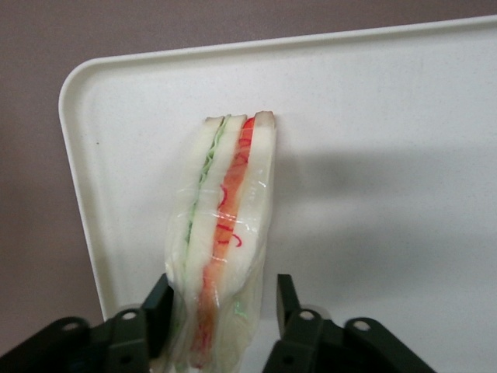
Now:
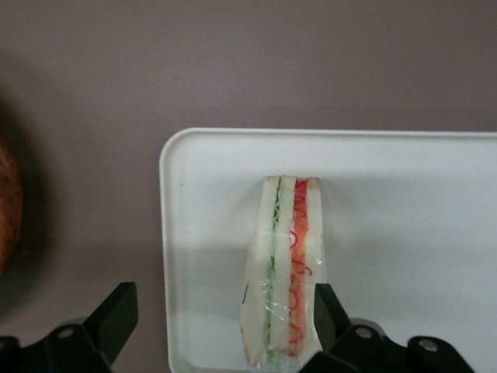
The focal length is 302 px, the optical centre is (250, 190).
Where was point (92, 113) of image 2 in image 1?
out of view
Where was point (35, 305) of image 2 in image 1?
out of view
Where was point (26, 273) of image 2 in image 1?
out of view
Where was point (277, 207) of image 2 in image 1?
[211, 156]
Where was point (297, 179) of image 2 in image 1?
[246, 118]
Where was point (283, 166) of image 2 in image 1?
[226, 102]
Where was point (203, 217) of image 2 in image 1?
[131, 183]
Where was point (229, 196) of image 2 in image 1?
[161, 151]
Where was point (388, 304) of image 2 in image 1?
[388, 276]
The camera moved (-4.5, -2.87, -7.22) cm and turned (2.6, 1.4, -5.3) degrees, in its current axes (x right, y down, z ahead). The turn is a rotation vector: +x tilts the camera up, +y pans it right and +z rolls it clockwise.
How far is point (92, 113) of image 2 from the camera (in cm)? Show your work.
In image 1: out of view, so can't triangulate
Estimated depth ≈ 27.9 cm
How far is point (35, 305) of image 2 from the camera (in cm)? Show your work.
In image 1: out of view, so can't triangulate
Estimated depth ≈ 31.8 cm
